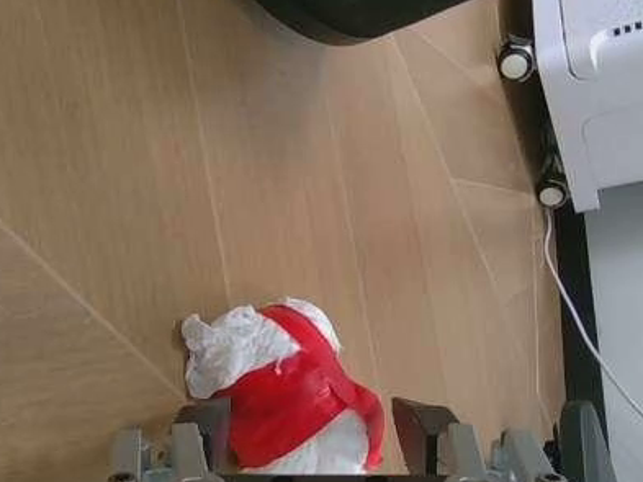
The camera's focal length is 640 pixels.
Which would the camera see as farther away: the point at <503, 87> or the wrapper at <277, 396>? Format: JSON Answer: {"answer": "point at <503, 87>"}
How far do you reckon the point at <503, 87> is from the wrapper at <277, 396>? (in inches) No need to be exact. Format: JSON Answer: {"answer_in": 37}
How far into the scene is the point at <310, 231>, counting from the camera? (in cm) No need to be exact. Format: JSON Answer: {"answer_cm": 35}
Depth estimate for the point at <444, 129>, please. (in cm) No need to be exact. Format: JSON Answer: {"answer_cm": 66}
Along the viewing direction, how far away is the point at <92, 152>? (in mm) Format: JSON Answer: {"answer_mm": 217}
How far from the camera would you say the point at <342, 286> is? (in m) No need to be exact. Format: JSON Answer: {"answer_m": 0.38}
